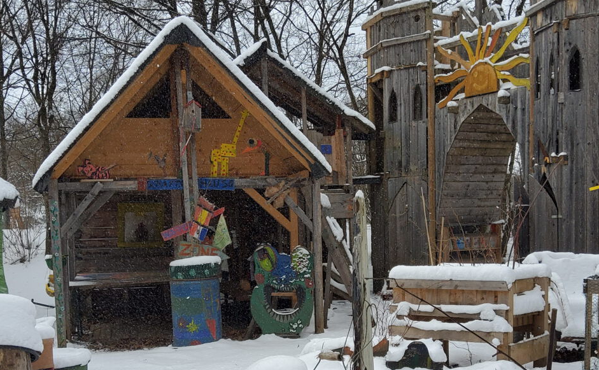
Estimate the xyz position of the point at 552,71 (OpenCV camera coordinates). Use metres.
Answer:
(4.73, -2.13, 11.39)

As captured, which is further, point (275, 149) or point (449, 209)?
point (449, 209)

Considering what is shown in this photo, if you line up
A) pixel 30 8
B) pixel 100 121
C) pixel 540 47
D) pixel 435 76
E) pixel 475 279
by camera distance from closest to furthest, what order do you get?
pixel 475 279, pixel 100 121, pixel 540 47, pixel 435 76, pixel 30 8

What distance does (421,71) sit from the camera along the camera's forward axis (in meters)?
16.0

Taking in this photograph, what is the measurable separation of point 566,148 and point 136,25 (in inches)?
590

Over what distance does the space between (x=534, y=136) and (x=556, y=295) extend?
4.23 meters

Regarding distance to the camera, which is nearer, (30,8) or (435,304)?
(435,304)

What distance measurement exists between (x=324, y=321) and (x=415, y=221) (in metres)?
5.26

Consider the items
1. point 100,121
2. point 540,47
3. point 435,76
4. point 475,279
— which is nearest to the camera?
point 475,279

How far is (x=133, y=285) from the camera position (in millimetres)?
12236

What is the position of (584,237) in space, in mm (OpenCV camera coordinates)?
(5085, 945, 10900)

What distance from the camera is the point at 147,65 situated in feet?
30.9

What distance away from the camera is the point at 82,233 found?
13254mm

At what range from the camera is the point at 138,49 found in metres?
20.5

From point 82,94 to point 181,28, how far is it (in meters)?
15.8

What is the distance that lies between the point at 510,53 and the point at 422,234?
4.97m

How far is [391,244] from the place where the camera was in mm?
16902

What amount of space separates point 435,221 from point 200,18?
10719 mm

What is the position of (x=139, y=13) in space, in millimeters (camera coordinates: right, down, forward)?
(-5298, -5654, 19974)

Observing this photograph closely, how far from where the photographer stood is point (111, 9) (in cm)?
1976

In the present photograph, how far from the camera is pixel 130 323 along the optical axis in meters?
12.4

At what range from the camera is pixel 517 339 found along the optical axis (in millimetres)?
8931

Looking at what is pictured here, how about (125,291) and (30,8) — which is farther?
(30,8)
